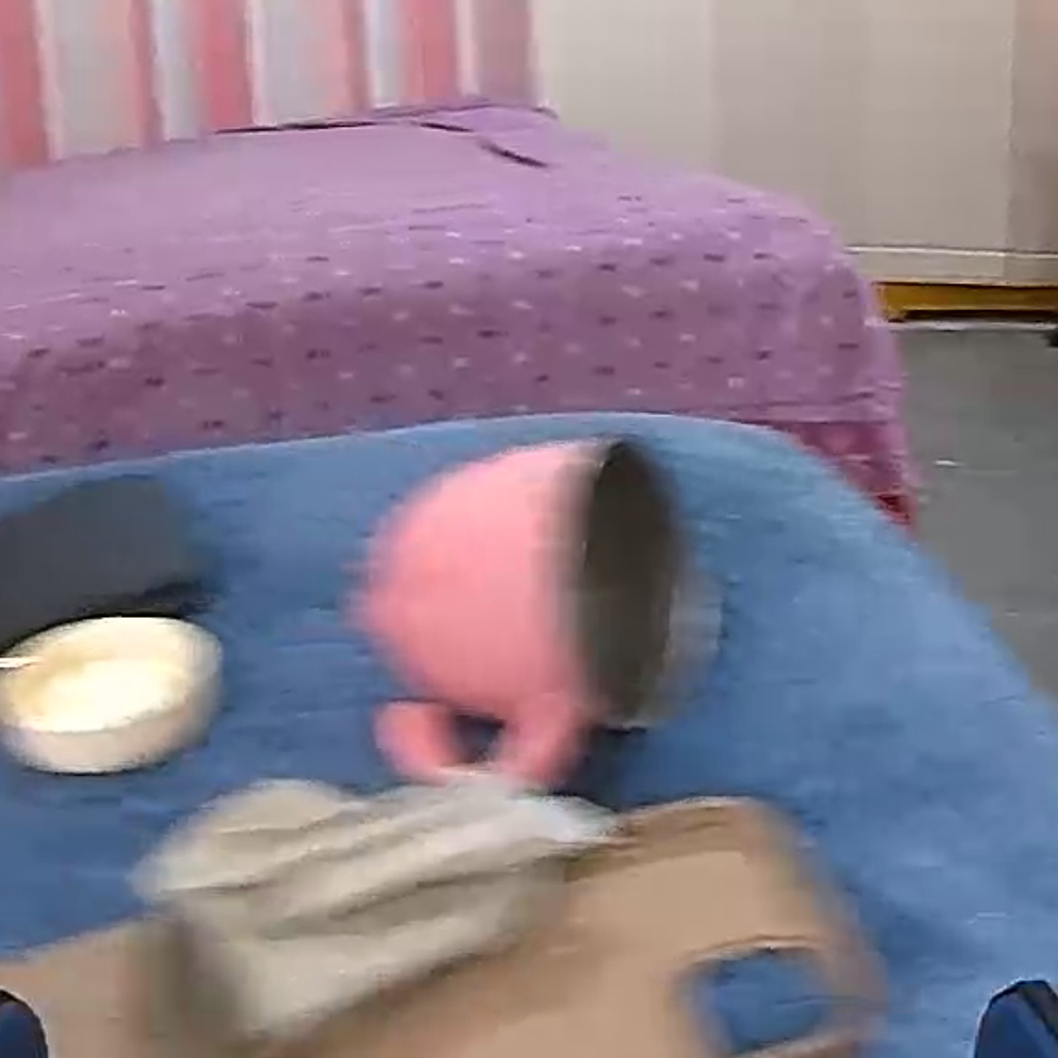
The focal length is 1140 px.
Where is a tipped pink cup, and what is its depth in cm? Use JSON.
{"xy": [526, 618], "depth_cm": 27.1}
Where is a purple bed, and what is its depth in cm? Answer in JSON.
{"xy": [65, 323], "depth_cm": 90.9}
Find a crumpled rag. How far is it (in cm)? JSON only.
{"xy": [360, 885], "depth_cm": 22.3}
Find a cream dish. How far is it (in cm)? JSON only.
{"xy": [102, 692], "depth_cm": 31.0}
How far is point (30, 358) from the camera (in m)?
0.896
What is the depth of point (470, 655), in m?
0.286
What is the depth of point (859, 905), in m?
0.243
